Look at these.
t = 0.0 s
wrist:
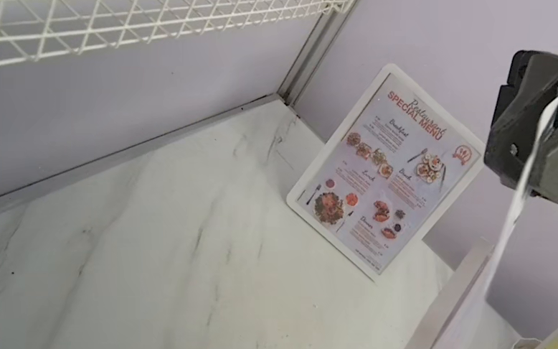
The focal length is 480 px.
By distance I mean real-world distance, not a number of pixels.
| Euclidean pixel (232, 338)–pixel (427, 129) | 310mm. |
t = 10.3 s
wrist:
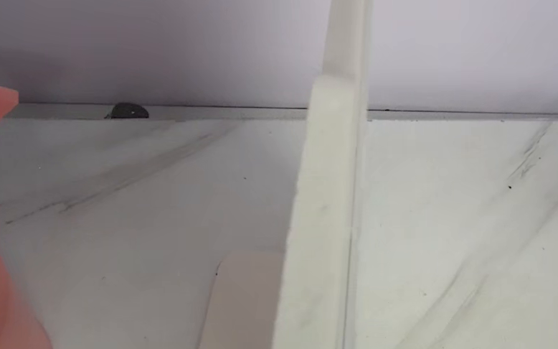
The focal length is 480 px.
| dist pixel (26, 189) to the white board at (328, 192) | 368mm. |
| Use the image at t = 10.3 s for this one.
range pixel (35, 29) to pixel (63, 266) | 165mm. |
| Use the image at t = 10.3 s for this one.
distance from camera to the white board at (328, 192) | 80mm. |
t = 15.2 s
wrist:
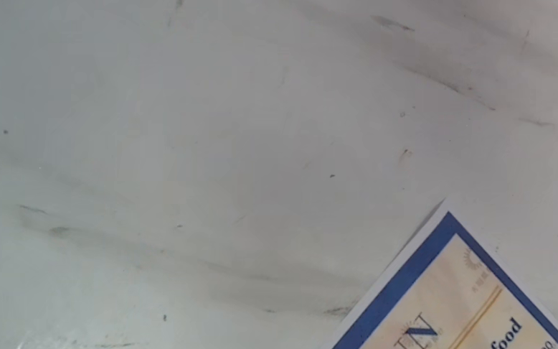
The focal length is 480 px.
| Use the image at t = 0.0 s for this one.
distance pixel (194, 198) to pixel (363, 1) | 399mm. |
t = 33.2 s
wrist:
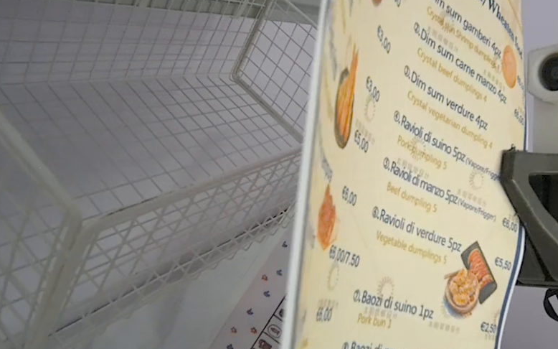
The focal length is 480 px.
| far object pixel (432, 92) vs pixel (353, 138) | Pixel (432, 92). |
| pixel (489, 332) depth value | 212mm. |
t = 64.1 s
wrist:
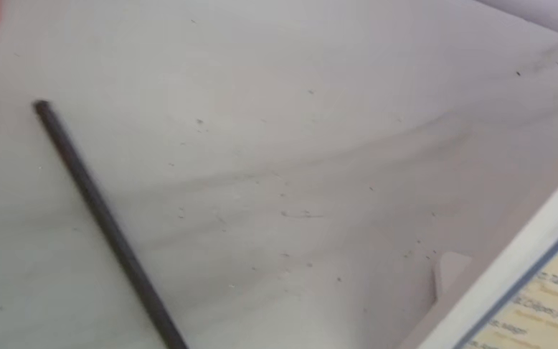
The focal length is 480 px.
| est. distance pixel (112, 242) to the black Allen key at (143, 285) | 28mm. |
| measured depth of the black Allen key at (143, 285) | 270mm. |
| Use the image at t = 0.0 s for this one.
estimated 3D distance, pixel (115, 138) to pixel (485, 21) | 508mm. |
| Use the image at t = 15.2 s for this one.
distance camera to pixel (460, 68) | 187mm. |
